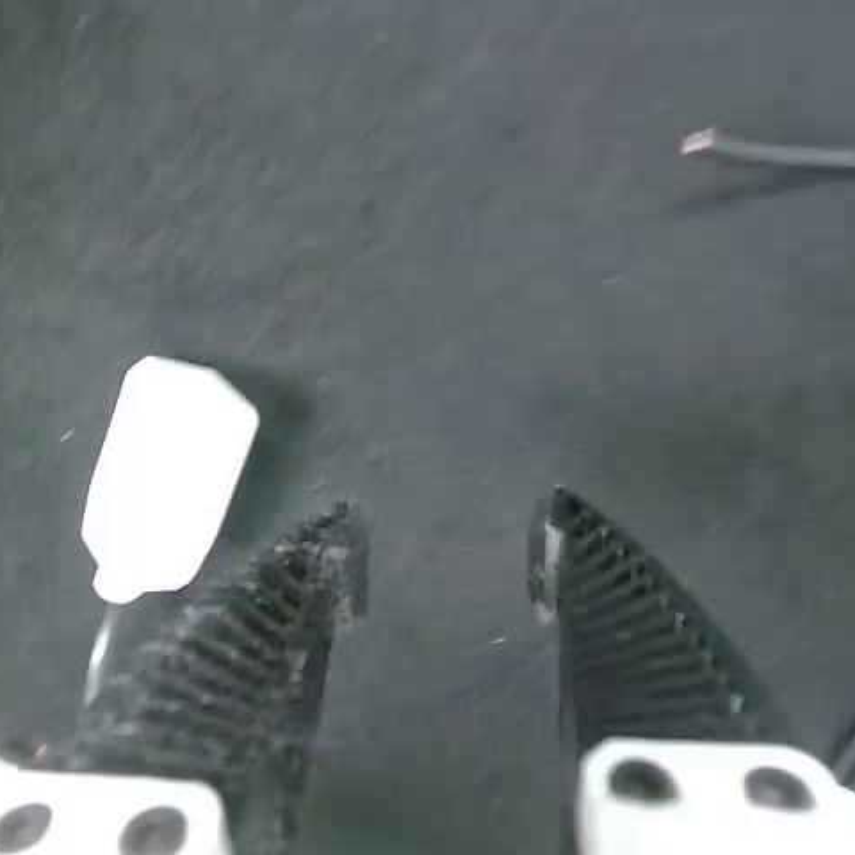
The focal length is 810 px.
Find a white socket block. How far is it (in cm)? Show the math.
Location: (170, 471)
Edges: (124, 602), (203, 367)
Apparent size = √((203 - 124)² + (602 - 367)²) = 248 px
Real size ≈ 6.7 cm
Distance from the camera = focal length · real size / apparent size = 810 · 6.7 / 248 = 21.9 cm
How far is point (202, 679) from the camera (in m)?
0.09
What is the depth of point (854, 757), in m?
0.26
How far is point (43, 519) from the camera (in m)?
0.21
